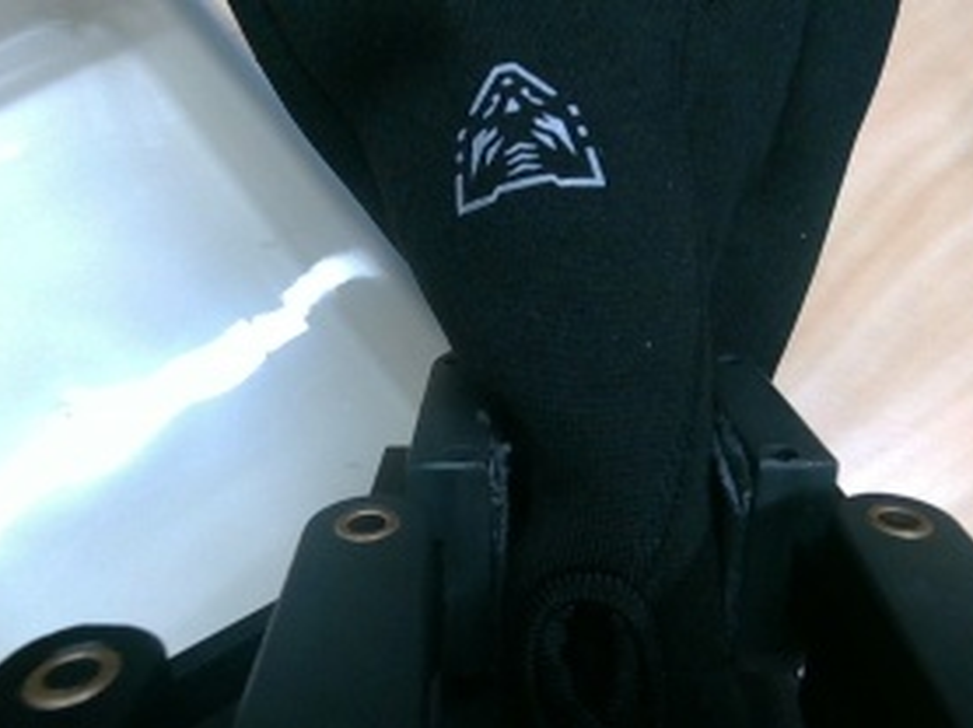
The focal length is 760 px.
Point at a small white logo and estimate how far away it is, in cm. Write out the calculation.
Position in the image: (523, 138)
Edge pixels: (458, 144), (578, 120)
Size in pixels = √((578 − 458)² + (144 − 120)²) = 122 px
Real size ≈ 1.4 cm
Depth = focal length × real size / size in pixels = 760 × 1.4 / 122 = 8.7 cm
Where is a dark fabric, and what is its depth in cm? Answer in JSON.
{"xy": [582, 148], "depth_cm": 8.7}
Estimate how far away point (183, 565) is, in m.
0.236
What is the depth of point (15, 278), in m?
0.246
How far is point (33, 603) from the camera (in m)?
0.226
